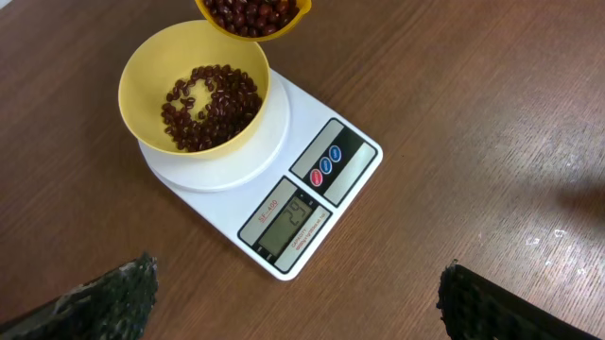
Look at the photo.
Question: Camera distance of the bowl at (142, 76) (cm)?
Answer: 25.7

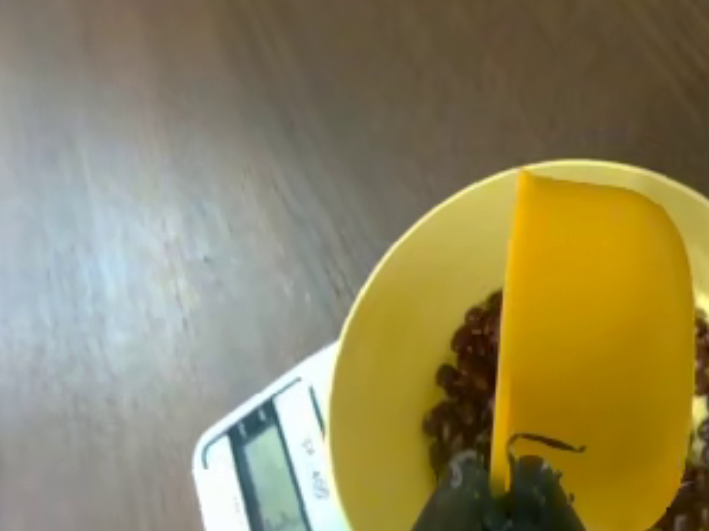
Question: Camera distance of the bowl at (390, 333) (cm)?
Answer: 22.7

